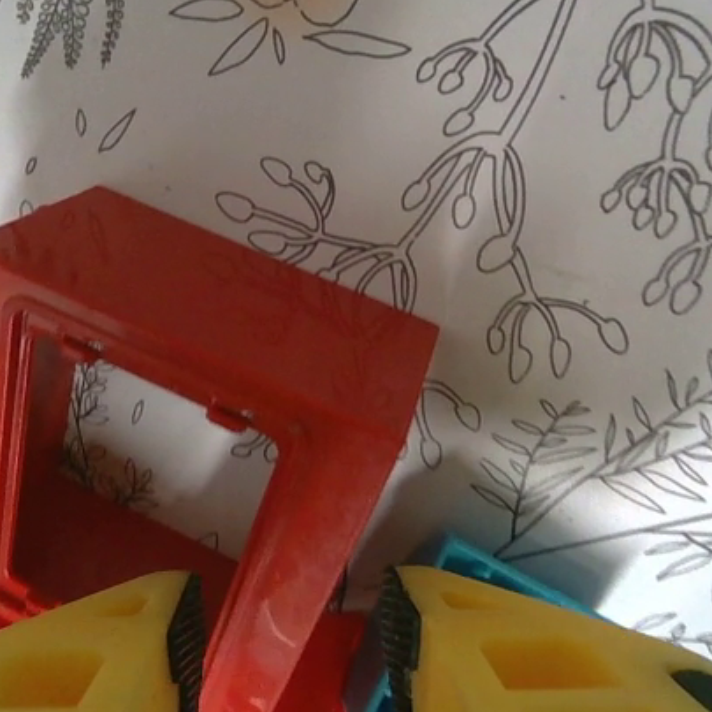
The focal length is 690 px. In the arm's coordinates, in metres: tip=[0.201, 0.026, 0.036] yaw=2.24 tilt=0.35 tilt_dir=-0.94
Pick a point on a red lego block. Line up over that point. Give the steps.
Red lego block: at (285, 354)
Where the gripper would land: (293, 598)
Offset right in the picture ≈ -0.003 m
Offset up in the picture ≈ 0.035 m
Picture right, in the arm's axes = (cos(yaw), sin(yaw)) = (cos(2.24), sin(2.24)) = (-0.620, 0.784)
Picture up, in the arm's axes = (-sin(yaw), cos(yaw)) = (-0.784, -0.620)
Move = offset right × picture right + offset up × picture up = -0.003 × (-0.620, 0.784) + 0.035 × (-0.784, -0.620) = (-0.026, -0.024) m
Target = tip + move = (0.201, 0.026) + (-0.026, -0.024) = (0.175, 0.002) m
Length of the move = √((-0.026)² + (-0.024)²) = 0.035 m
Lined up before the move (within 0.02 m)? 0.035 ≥ 0.02, so no
